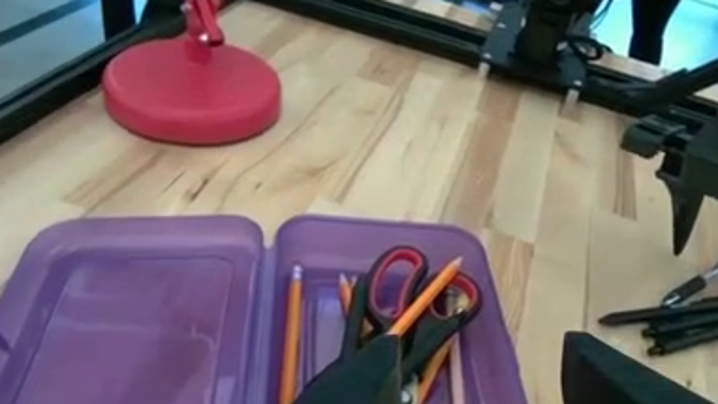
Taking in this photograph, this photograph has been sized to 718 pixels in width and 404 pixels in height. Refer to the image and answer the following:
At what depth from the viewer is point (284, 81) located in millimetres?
632

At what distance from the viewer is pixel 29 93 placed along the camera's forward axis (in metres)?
0.52

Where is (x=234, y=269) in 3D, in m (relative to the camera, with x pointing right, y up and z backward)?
(-0.078, -0.044, -0.396)

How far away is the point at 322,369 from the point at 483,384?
3.78 inches

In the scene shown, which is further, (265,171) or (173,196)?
(265,171)

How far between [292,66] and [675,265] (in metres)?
0.42

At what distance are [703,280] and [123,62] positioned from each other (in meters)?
0.52

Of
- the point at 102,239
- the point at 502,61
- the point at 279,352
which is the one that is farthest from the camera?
the point at 502,61

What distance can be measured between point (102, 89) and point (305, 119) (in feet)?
0.57

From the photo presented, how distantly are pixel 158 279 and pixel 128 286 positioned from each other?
0.057 feet

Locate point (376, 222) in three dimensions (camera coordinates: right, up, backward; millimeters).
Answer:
(13, -14, -412)

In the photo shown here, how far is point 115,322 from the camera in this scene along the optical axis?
366 mm

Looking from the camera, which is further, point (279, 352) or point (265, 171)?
point (265, 171)

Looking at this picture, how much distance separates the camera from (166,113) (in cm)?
51.2

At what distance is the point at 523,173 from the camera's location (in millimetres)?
561

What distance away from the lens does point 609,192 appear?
0.56 meters

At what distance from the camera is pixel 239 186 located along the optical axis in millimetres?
488

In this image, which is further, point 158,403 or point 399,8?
point 399,8

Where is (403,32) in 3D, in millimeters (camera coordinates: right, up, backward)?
(55, 201, -747)

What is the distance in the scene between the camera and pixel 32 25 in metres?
2.52

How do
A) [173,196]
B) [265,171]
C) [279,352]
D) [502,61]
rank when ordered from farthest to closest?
[502,61] > [265,171] > [173,196] > [279,352]

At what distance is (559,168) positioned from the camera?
0.58 meters

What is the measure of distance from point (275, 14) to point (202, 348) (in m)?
0.51
